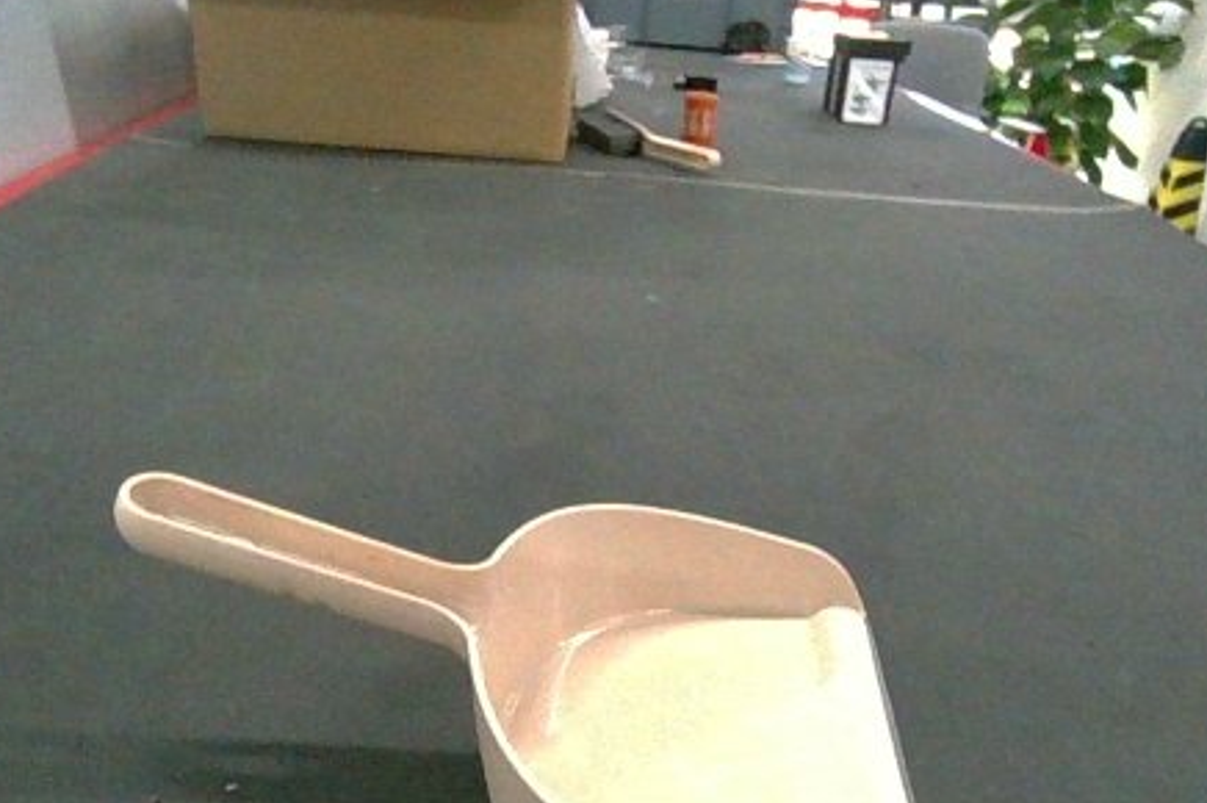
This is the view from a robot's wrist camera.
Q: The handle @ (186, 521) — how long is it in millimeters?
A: 126
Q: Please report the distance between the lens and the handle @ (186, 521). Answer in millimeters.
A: 388
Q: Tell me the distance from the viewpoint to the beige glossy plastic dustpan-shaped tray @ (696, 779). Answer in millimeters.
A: 416
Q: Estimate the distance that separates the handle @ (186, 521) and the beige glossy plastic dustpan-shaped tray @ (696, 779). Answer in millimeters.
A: 206
